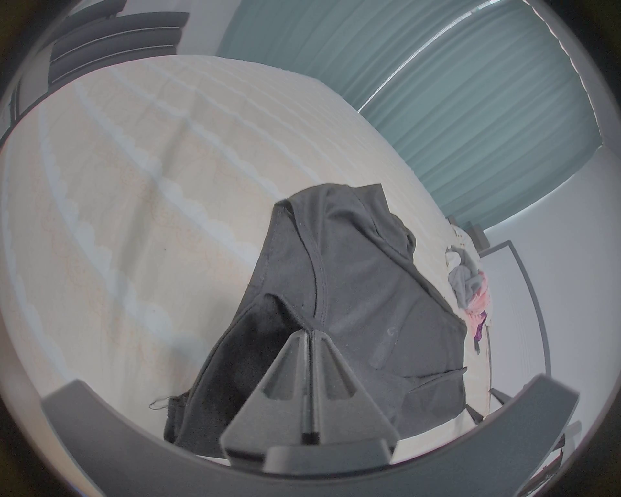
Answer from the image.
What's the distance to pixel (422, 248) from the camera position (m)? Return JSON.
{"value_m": 0.383}

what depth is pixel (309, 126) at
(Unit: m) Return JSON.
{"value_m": 0.303}

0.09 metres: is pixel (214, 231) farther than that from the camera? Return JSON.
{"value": true}

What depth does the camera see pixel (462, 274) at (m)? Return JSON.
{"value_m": 0.448}

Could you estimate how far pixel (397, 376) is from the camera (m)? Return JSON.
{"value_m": 0.153}

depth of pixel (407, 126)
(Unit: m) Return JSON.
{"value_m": 1.027}

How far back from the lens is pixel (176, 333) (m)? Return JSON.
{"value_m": 0.080}

